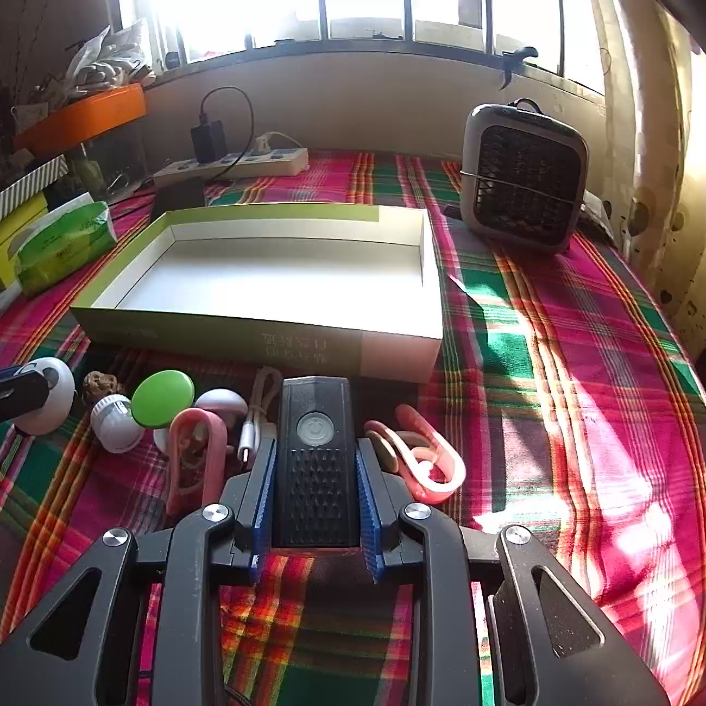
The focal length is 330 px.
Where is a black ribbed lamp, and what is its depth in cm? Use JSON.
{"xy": [317, 462], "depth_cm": 10.4}
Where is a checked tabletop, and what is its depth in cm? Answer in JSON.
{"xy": [559, 380], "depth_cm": 16.3}
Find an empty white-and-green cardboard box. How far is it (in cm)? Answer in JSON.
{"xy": [260, 283], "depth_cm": 23.9}
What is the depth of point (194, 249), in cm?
28.6
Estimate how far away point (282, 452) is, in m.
0.108
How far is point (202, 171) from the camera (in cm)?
43.0
